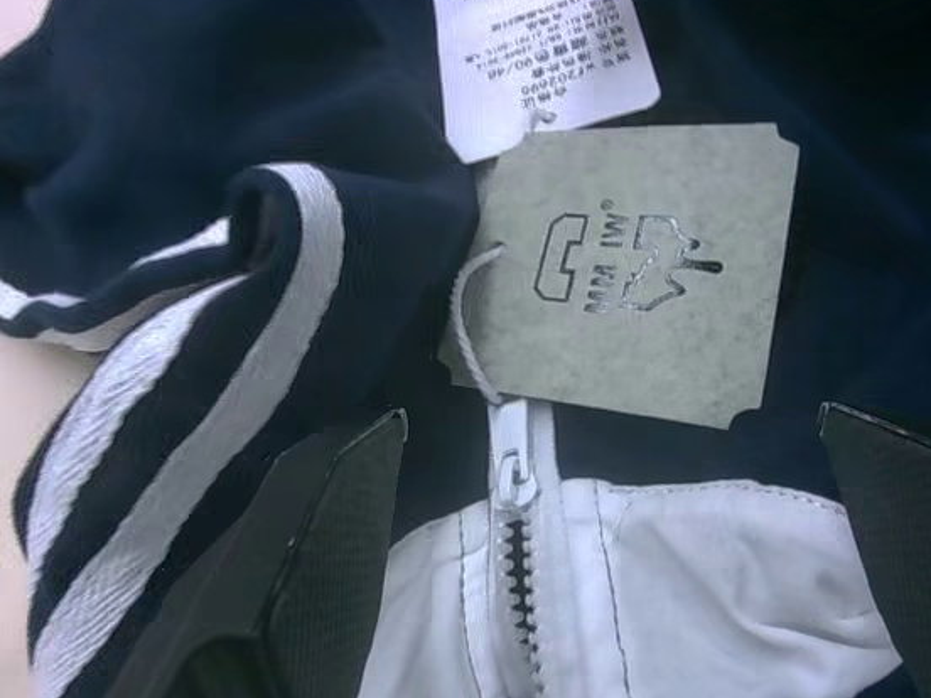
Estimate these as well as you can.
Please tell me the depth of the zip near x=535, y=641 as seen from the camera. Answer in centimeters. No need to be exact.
11
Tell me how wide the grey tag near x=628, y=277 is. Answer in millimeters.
63
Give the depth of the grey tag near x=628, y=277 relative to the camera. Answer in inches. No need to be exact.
5
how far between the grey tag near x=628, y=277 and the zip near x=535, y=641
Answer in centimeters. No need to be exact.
7
